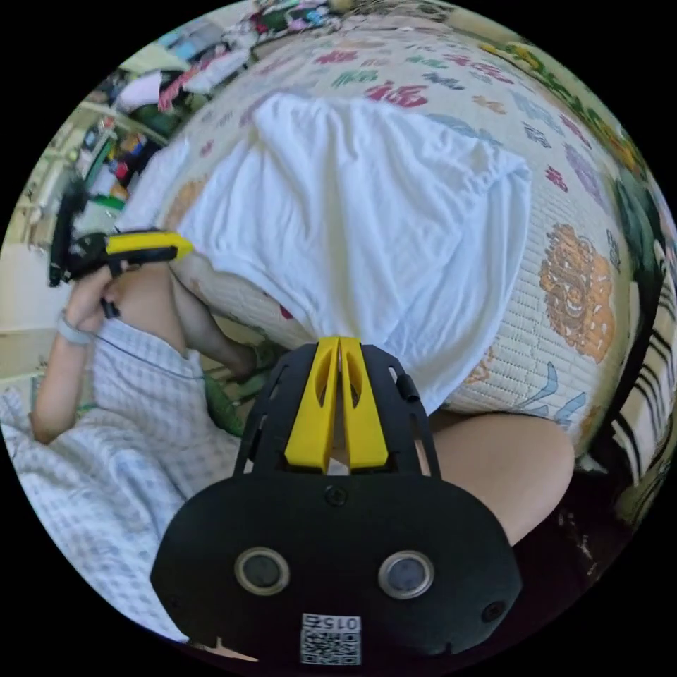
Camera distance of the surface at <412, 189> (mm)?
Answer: Looks like 168 mm.
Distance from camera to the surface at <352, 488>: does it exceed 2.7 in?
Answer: no
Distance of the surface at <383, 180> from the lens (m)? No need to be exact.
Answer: Roughly 0.18 m from the viewpoint.
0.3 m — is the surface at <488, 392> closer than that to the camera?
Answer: yes
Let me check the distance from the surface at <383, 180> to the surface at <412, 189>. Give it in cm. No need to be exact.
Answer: The distance is about 4 cm.
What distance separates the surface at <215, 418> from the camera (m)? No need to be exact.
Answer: About 0.26 m from the camera.
